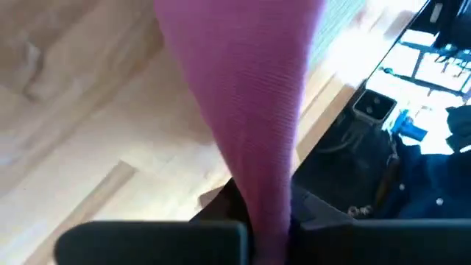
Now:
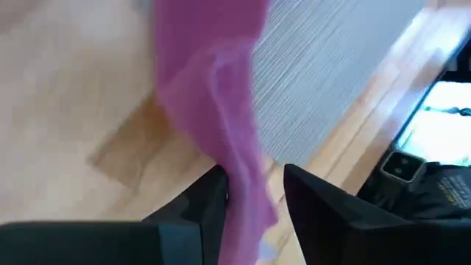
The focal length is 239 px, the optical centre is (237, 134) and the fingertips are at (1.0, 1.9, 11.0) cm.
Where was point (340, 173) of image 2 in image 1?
[315, 112]
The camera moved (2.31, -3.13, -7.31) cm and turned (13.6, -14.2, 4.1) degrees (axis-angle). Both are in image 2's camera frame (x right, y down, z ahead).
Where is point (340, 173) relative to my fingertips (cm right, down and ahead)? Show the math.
Match in image 1: (315, 112)
Lens distortion: small
With the camera's turn undone = (315, 112) rotated by (-13.6, 14.2, -4.1) degrees = (389, 162)
Parallax in x = 389 − 340 = 49 px
Pixels from centre = 389 − 237 = 152 px
Depth = (focal length × move right − pixels from centre × move ahead) ÷ parallax = (239 × 2.31 − 152 × (-7.31)) ÷ 49 = (552.09 − (-1111.12)) ÷ 49 = 1663.21 ÷ 49 = 33.9 cm
Right of the camera = (x − centre x) × depth ÷ focal length = (340 − 237) × 33.9 ÷ 239 = 14.6 cm
Down from the camera = (y − centre y) × depth ÷ focal length = (173 − 134) × 33.9 ÷ 239 = 5.5 cm
From the fingertips = (right, down, depth) − fingertips = (14.6, 5.5, 33.9) − (1.0, 1.9, 11.0) = (13.6, 3.6, 22.9) cm
Would the fingertips close on that exact spot? no
